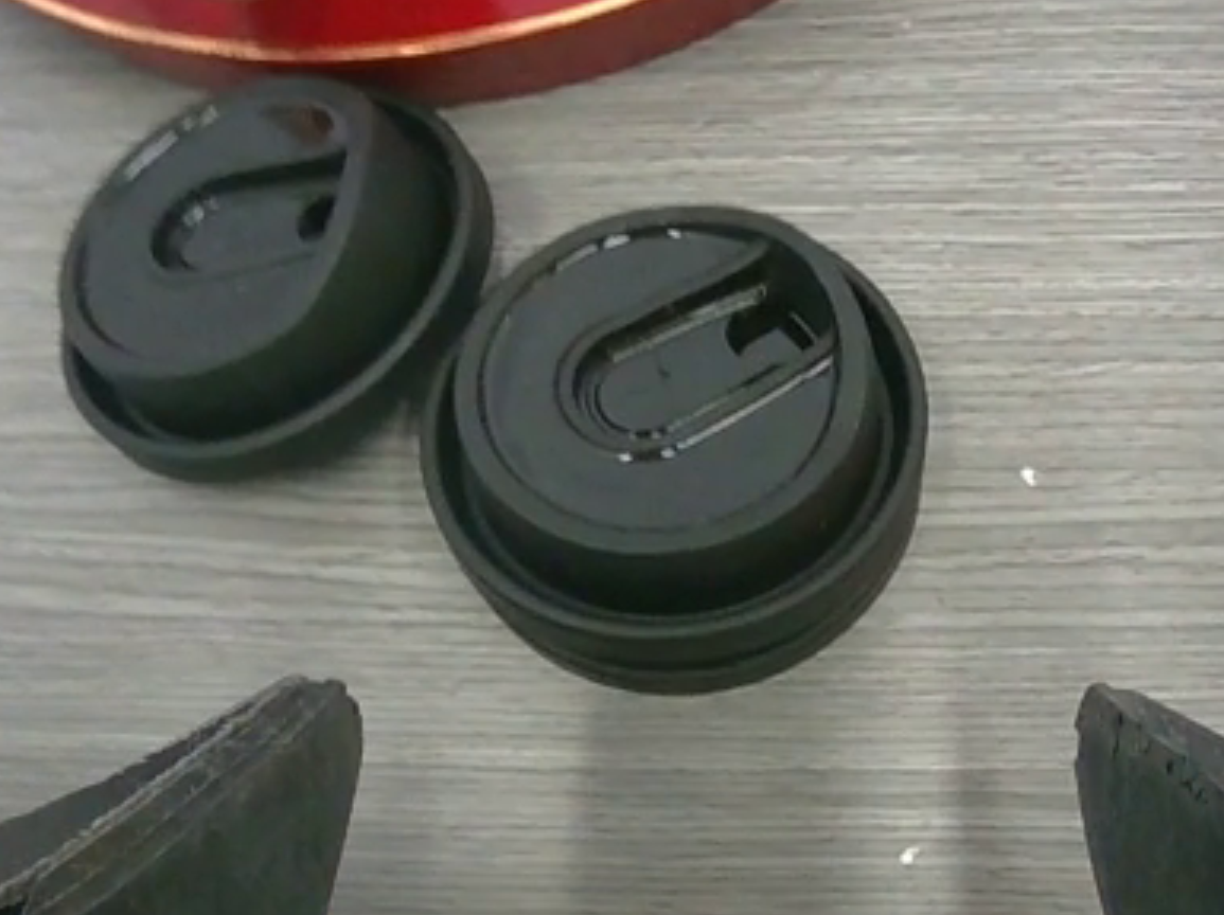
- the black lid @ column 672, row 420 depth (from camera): 0.205 metres.
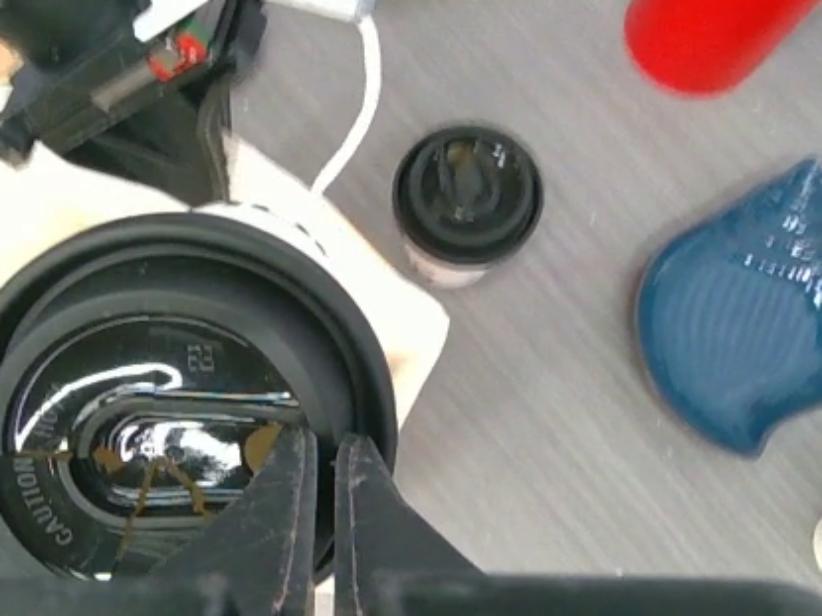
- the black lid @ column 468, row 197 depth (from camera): 0.451 metres.
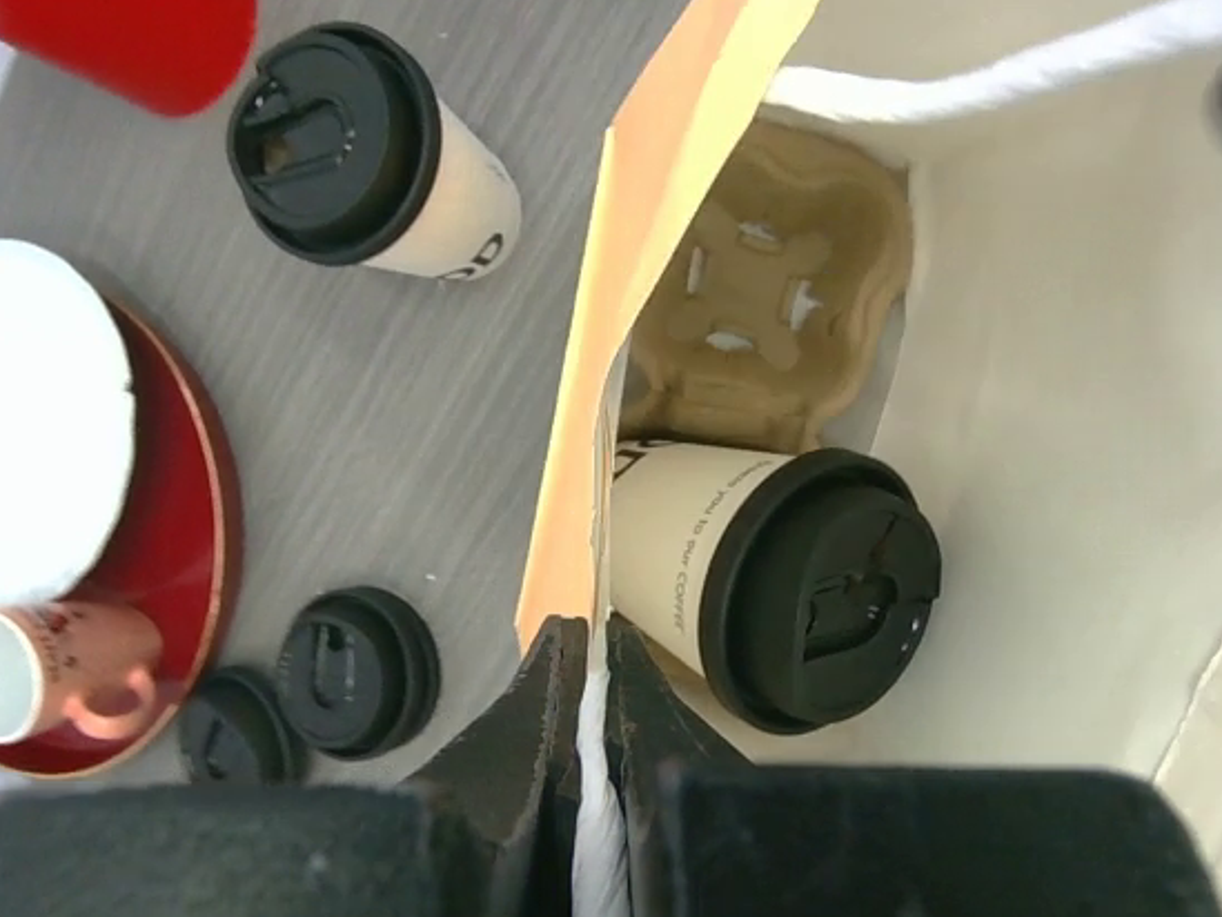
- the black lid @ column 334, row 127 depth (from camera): 0.321 metres.
